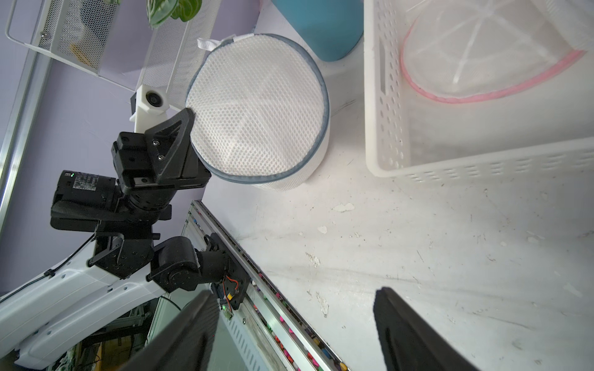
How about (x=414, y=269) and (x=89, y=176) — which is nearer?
(x=414, y=269)

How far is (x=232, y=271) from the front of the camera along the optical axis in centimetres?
45.1

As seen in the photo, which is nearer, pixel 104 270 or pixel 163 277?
pixel 104 270

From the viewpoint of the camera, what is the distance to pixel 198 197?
0.740m

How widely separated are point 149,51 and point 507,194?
0.728 meters

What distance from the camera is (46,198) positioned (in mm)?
493

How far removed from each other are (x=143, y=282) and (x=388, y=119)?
45.3cm

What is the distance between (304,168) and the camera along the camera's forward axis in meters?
0.230

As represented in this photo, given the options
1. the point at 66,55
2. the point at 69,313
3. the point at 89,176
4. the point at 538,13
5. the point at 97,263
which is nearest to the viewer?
the point at 538,13

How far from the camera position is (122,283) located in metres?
0.353

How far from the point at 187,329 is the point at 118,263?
13.17 inches

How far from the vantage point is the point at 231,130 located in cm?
22.3

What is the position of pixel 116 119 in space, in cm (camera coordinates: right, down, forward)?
(-45.8, -14.9, 53.8)

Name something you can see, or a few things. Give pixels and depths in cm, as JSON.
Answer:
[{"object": "basket", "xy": [373, 95], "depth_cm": 21.4}, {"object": "bag", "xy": [256, 105], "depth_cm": 22.2}]

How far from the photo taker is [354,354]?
0.257 metres

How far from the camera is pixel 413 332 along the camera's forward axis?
0.067 meters

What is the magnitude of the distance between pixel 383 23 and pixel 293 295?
1.248 feet

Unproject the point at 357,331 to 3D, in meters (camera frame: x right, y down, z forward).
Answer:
(0.080, 0.175, 0.260)
